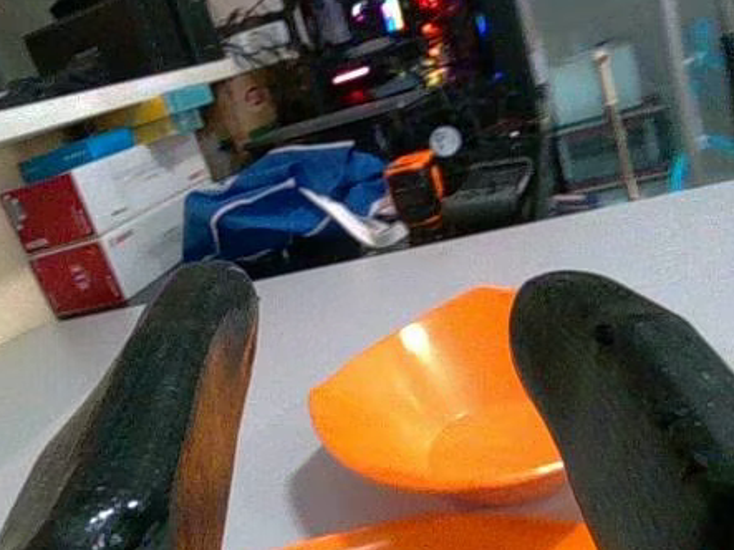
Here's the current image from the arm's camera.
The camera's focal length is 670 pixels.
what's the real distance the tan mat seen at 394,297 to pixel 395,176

Not in this picture

please estimate depth for the orange bowl seen at 446,414

40.2 centimeters

